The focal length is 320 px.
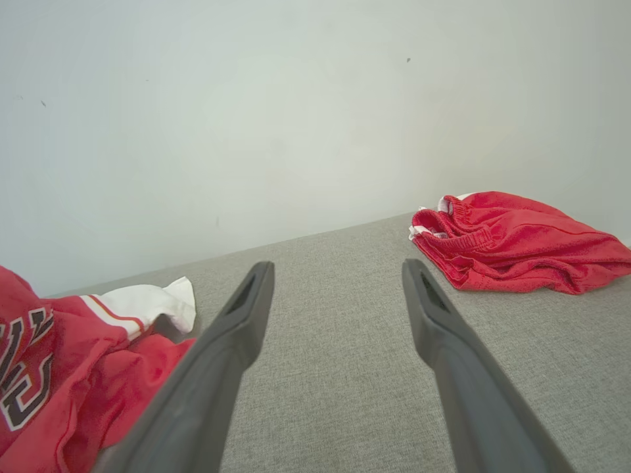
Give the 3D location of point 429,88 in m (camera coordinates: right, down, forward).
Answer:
(0.192, -0.250, 0.542)

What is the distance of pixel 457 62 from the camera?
52.9cm

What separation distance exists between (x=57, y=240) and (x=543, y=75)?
909mm

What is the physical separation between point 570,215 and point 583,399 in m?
0.62

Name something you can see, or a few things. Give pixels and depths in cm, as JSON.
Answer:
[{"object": "garment", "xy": [28, 368], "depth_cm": 22.9}]

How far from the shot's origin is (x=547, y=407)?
0.17m

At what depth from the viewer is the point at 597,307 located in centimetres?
22.2

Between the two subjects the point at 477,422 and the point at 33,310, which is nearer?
the point at 477,422

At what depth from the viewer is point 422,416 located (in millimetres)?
180

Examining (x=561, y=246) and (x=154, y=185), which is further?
(x=154, y=185)

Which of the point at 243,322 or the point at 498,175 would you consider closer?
the point at 243,322

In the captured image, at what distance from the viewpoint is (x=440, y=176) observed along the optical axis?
0.59 meters

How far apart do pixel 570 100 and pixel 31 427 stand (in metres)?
0.81

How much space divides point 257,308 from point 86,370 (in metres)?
0.19

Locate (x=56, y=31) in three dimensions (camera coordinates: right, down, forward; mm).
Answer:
(-371, -294, 504)

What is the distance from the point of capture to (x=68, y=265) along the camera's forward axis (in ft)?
2.08

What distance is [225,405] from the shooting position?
2.75 inches

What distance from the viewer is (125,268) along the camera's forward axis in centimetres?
64.0
